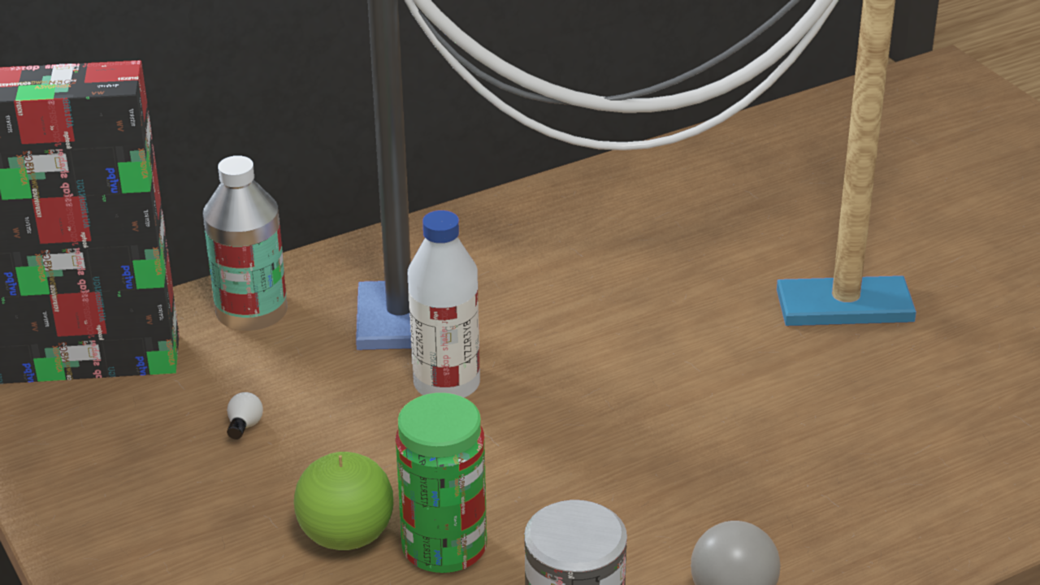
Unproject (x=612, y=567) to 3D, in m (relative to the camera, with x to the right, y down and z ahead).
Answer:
(0.066, 0.196, 1.398)

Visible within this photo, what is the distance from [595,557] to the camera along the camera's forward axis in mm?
1391

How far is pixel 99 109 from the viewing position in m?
1.576

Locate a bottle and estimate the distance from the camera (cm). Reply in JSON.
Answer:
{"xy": [444, 310], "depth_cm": 164.8}

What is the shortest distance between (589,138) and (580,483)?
2.329 ft

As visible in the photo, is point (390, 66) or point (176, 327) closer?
point (390, 66)

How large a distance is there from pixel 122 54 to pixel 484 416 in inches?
20.71

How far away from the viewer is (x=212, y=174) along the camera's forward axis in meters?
2.011

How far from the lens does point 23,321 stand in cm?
169.2

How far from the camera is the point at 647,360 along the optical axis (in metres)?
1.751

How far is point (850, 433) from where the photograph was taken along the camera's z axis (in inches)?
65.64

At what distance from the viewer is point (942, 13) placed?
3.875m

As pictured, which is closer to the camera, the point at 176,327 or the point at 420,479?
the point at 420,479

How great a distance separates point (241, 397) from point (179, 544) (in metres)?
0.155

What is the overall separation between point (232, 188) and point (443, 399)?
346 millimetres

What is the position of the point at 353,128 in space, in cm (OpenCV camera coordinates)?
(-17.6, -17.3, 207.0)

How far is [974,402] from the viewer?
1699 mm

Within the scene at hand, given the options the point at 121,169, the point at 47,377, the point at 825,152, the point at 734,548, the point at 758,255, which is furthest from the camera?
the point at 825,152

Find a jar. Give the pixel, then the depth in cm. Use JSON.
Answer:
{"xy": [441, 483], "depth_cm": 147.2}
